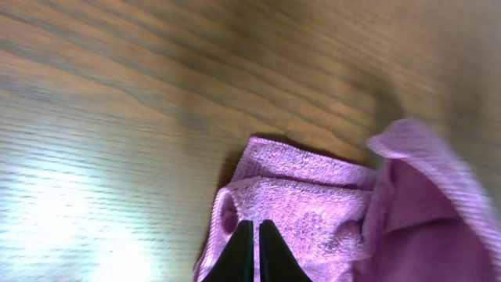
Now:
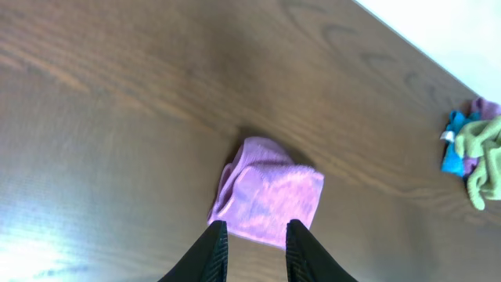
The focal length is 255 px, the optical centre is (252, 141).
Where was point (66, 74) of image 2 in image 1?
out of view
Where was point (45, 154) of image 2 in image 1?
out of view
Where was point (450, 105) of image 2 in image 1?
out of view
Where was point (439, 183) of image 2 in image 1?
out of view
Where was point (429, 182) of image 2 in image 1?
out of view
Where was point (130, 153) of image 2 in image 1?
out of view
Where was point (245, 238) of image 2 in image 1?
out of view
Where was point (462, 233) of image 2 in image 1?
out of view
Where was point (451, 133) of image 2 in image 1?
out of view
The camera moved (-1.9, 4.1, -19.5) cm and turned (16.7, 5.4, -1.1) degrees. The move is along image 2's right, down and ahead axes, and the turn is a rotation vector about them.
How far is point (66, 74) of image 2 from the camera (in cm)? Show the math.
Same point in image 1: out of view, so can't triangulate
Estimated depth ~ 27.6 cm
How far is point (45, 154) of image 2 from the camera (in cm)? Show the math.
Same point in image 1: out of view, so can't triangulate
Estimated depth ~ 26.2 cm
